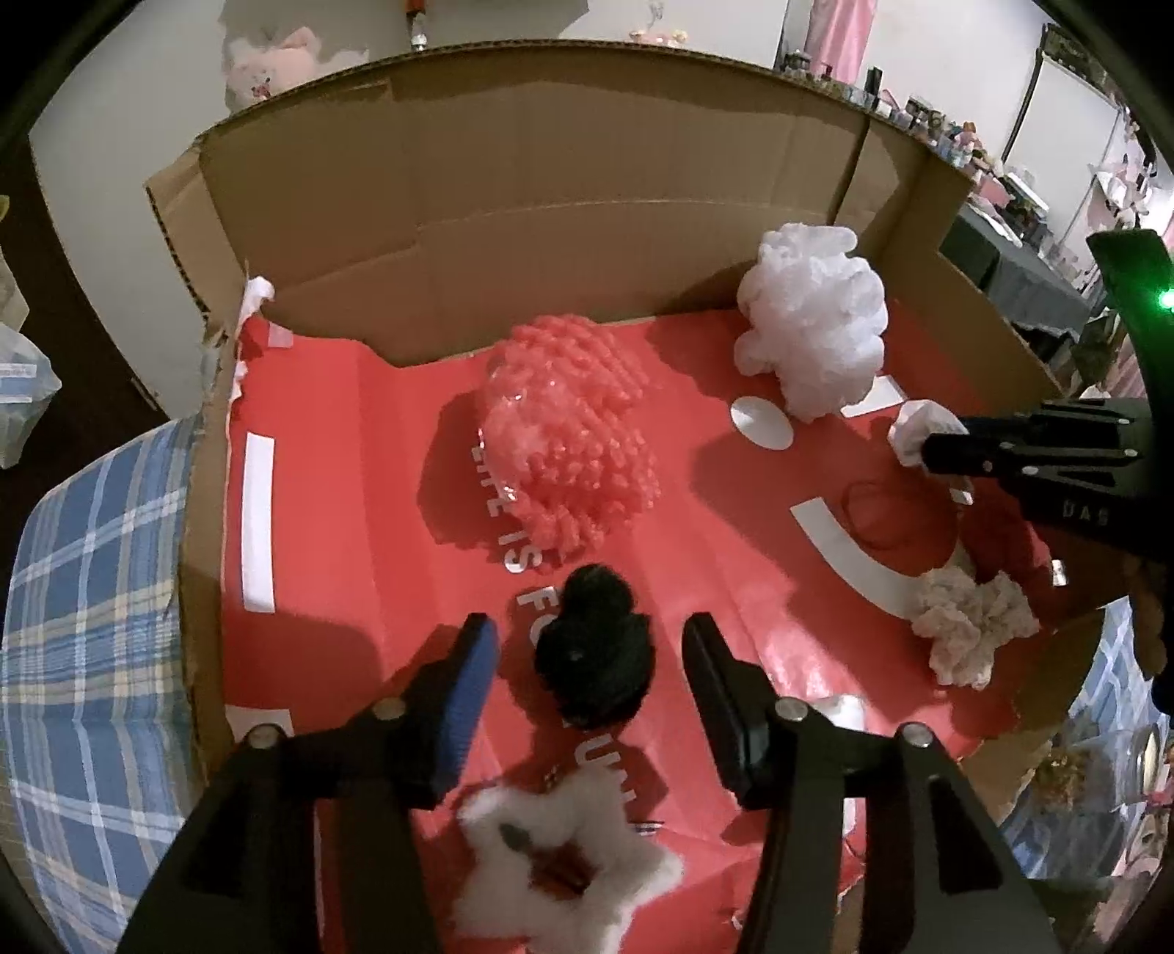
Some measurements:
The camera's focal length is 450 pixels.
**Question:** How wide is the black fuzzy ball at pixel 595,661 from the gripper's point of view? Reply in plain English.
**Answer:** My estimate is 3.2 cm.

**Question:** Out of the black fuzzy ball at pixel 595,661 and the cardboard box at pixel 513,221, which is closer in? Reply in plain English.
**Answer:** It's the black fuzzy ball.

